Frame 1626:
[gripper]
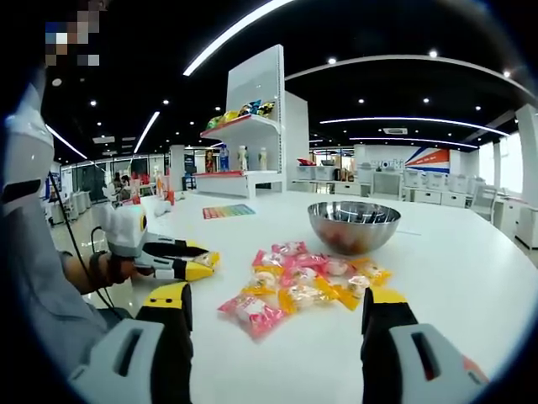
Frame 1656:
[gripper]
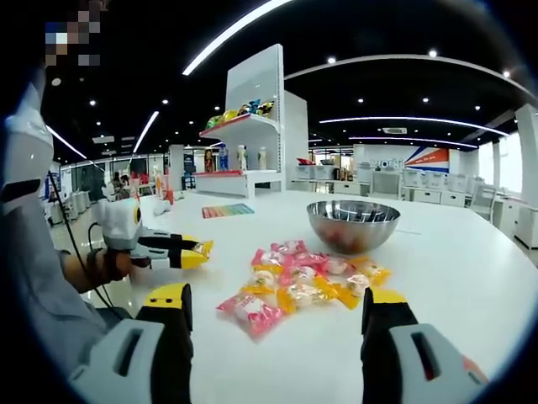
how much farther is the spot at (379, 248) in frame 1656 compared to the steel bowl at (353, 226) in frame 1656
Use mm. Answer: 81 mm
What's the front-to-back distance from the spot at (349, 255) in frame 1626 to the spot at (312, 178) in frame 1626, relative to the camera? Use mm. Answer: 2557 mm
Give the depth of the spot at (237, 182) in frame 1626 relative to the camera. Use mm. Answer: 1112 mm
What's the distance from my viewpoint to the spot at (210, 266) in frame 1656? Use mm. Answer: 298 mm
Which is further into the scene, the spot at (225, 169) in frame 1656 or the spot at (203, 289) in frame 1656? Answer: the spot at (225, 169) in frame 1656
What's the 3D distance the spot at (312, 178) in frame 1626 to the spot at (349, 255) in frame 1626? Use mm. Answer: 2649 mm
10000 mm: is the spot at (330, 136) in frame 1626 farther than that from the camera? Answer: no
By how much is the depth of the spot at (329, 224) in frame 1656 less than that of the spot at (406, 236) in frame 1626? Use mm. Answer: 106 mm
